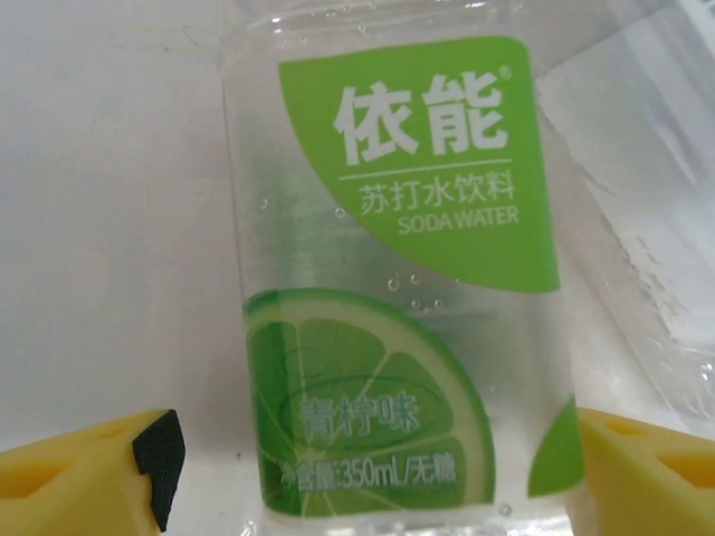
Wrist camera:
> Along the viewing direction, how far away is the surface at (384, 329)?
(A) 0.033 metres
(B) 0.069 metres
B
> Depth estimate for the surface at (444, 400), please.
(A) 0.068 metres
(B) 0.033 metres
A
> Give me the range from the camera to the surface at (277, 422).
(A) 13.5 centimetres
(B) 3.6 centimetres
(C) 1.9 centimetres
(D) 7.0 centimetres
D
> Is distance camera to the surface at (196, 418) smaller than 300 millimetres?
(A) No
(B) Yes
B
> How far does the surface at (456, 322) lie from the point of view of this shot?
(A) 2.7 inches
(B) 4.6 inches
A
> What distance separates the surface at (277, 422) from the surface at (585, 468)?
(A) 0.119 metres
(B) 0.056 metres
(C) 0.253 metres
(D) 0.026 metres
B
